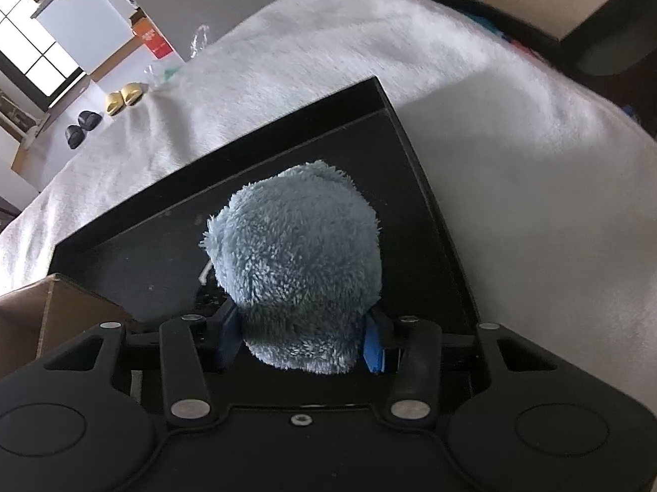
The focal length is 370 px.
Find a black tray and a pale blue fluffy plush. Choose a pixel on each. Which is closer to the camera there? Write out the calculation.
Black tray: at (139, 255), depth ≈ 32.6 cm
Pale blue fluffy plush: at (292, 248), depth ≈ 10.9 cm
Comparison: 10.9 < 32.6
Answer: pale blue fluffy plush
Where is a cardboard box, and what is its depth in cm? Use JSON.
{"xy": [47, 327], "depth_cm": 18.6}
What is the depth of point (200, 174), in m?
0.313
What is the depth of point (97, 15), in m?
1.908
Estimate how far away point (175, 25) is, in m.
1.210
